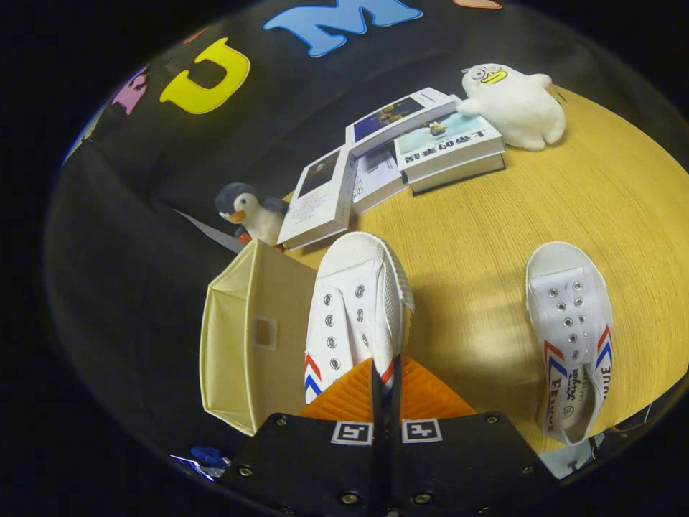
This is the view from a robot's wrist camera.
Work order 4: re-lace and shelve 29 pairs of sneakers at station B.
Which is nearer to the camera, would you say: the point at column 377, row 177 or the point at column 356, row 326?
the point at column 356, row 326

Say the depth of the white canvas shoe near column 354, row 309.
0.150 meters

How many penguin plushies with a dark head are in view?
There is one, on the left side by the books.

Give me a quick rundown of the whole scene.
A fisheye view from a gripper with orange fingers shows a wood-grain table with white sneakers, some books, plush toys and an open beige box. The gripper is at one of the shoes, and colorful letters sit on the dark background behind the table.

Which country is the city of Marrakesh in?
Morocco

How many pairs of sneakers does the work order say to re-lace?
The work order says 29 pairs.

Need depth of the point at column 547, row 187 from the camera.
0.221 meters

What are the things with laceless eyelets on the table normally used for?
They're shoes, worn on the feet for walking and everyday wear.

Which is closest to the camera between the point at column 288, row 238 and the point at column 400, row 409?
the point at column 400, row 409

